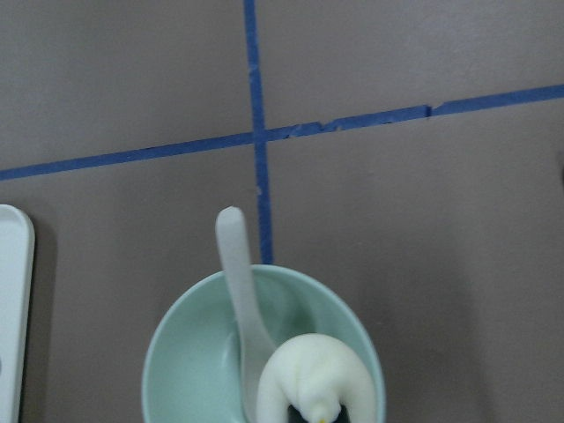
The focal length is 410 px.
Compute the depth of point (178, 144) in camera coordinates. 33.1 centimetres
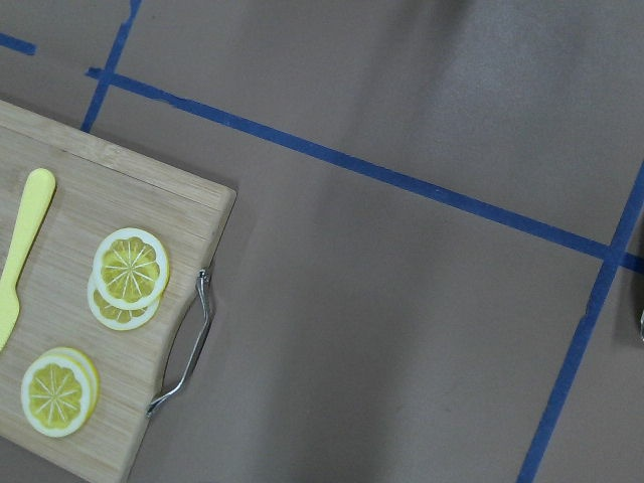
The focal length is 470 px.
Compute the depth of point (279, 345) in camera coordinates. 34.2 centimetres
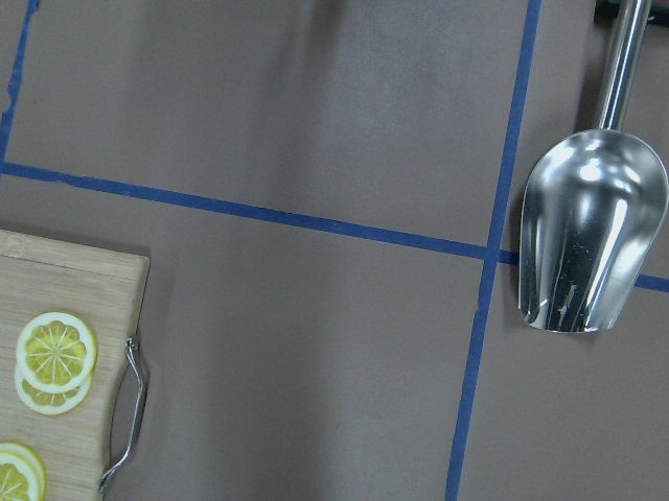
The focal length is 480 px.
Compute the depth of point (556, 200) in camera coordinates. 34.2 centimetres
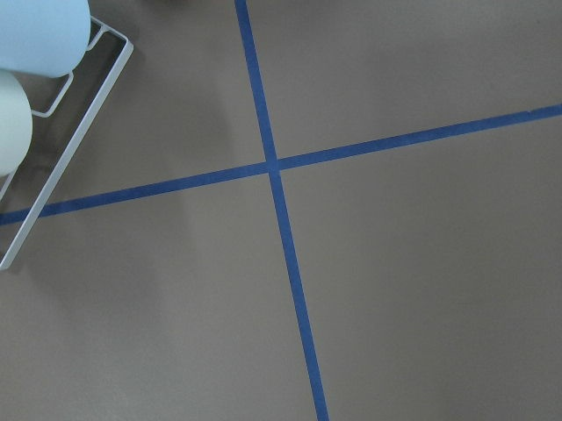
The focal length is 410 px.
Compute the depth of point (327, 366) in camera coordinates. 36.2 centimetres
